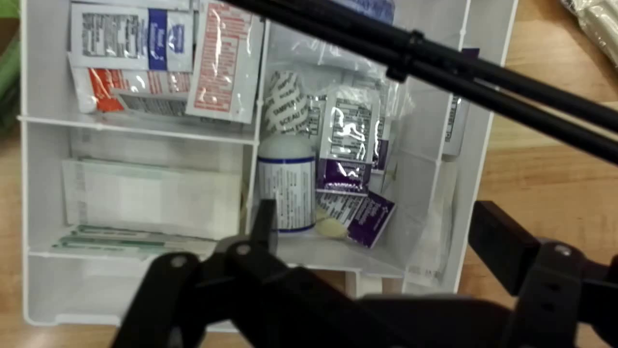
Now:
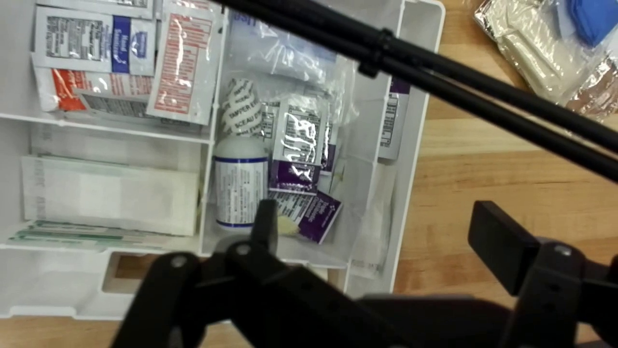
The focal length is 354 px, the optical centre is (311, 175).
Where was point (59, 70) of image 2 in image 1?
[96, 70]
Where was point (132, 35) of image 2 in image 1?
[168, 28]
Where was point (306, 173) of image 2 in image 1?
[355, 172]
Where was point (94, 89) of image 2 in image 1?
[132, 88]
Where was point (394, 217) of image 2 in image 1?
[456, 220]
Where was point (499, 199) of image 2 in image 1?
[572, 197]
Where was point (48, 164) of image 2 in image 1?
[88, 168]
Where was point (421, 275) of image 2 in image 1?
[482, 281]
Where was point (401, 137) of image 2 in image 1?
[464, 130]
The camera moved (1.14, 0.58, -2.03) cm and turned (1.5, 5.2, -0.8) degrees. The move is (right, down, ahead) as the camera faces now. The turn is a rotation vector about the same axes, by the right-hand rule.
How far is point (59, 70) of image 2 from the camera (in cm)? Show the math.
In image 1: (96, 70)
Lens distortion: small
Without the rotation = (96, 70) rotated by (-1.5, -5.2, 0.8) degrees = (53, 70)
Shift in x = 53 - 59 = -6 px, too small to triangulate
Depth ≈ 21.0 cm
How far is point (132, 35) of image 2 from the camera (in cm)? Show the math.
In image 1: (168, 28)
Lens distortion: small
Without the rotation = (168, 28) rotated by (-1.5, -5.2, 0.8) degrees = (133, 31)
Shift in y = 31 - 35 = -4 px, too small to triangulate
Depth ≈ 21.0 cm
